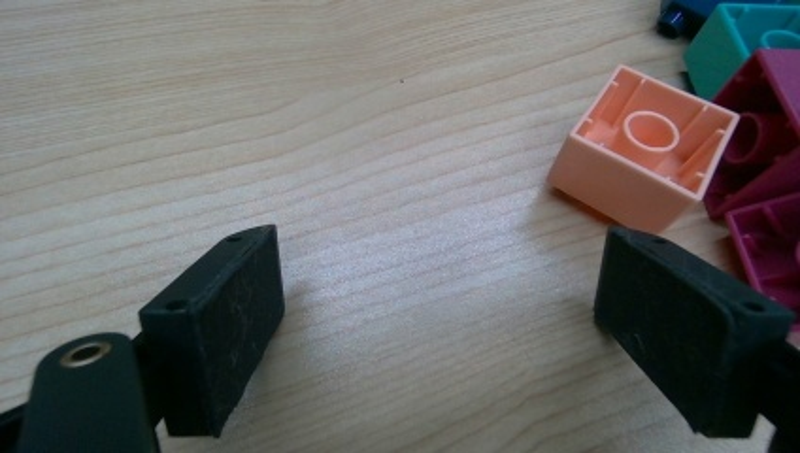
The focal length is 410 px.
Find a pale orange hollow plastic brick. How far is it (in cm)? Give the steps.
Position in the image: (642, 148)
Edge pixels: (610, 216), (670, 88)
Apparent span = √((670 − 610)² + (216 − 88)²) = 141 px
True span ≈ 3.6 cm
Distance from the camera = focal length × true span / apparent span = 410 × 3.6 / 141 = 10.5 cm
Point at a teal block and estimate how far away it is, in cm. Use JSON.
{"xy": [742, 29], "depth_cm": 12.6}
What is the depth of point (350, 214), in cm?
11.6
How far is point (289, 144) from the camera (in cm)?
12.7
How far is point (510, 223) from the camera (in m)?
0.114
